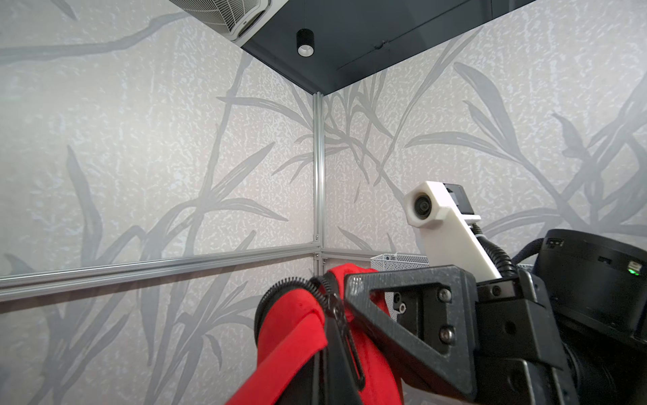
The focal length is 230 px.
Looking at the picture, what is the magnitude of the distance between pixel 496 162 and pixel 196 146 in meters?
0.735

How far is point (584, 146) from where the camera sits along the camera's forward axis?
1.537 ft

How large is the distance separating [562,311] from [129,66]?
28.12 inches

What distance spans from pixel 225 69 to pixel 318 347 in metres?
0.716

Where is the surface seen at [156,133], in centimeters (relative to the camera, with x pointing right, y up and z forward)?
(-35.9, 13.7, 48.9)

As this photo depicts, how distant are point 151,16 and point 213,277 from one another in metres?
0.567

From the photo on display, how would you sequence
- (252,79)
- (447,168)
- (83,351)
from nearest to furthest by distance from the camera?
(83,351) → (447,168) → (252,79)

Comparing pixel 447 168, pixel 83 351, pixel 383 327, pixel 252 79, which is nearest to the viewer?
pixel 383 327

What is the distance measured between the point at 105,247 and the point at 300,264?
520 millimetres

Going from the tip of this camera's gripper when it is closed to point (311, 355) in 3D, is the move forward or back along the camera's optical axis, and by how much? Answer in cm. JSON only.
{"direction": "back", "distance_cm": 2.3}

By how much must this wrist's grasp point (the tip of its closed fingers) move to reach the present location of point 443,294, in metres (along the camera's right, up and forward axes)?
(0.076, -0.003, 0.047)

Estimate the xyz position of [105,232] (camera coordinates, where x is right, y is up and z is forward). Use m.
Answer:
(-0.401, -0.053, 0.419)

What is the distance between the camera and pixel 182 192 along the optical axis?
524 millimetres

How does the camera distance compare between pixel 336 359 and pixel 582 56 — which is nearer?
pixel 336 359

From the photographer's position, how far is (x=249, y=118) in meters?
0.673

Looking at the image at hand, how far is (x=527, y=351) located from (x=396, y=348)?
6.1cm

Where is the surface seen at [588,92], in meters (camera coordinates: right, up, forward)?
(0.549, 0.210, 0.468)

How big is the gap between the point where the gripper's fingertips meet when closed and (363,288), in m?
0.045

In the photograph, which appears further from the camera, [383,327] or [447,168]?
[447,168]

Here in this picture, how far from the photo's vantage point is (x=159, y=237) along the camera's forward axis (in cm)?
48.3

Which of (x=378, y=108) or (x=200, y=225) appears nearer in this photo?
(x=200, y=225)

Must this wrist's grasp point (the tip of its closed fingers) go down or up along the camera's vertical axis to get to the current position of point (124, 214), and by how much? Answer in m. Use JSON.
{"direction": "up", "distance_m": 0.028}

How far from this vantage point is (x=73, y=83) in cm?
39.8

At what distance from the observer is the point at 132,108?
46.0 centimetres

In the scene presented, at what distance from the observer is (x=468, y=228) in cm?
17.2

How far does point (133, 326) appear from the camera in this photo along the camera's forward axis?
1.448 ft

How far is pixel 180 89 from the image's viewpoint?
20.86 inches
